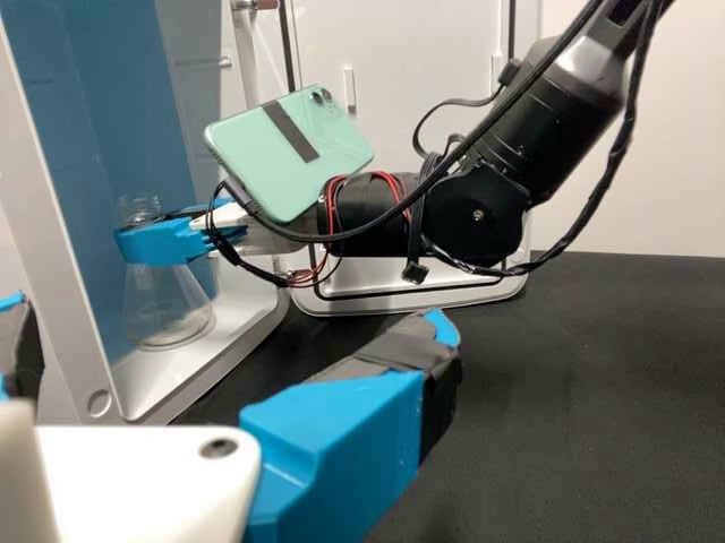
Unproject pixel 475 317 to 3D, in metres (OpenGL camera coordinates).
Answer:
(0.125, -0.048, -0.549)

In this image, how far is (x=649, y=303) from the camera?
543 mm

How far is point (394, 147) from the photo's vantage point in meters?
0.517

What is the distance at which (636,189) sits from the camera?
0.625 metres

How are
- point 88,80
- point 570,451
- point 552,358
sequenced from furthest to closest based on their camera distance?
1. point 88,80
2. point 552,358
3. point 570,451

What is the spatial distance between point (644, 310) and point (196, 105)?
0.502 metres

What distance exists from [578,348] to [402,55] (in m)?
0.322

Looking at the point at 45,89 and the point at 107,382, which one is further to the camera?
the point at 45,89

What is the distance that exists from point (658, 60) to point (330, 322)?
0.459 meters

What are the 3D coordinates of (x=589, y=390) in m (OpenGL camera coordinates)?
(0.187, -0.096, -0.417)

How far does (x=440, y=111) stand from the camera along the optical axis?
1.660 feet

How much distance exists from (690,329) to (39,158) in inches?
21.80

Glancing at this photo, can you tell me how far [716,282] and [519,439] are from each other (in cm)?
36.7

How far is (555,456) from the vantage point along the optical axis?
13.91 inches

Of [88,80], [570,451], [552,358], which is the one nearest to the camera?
[570,451]

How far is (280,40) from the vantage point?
472 millimetres

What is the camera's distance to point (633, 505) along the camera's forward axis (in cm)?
31.1

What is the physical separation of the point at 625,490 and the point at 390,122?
0.369 meters

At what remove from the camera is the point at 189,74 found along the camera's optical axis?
496 mm

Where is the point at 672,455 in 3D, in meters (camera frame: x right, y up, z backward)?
(0.210, -0.122, -0.345)

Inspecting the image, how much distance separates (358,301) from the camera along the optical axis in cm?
57.5

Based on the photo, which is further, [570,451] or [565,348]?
[565,348]

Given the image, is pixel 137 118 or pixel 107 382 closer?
pixel 107 382
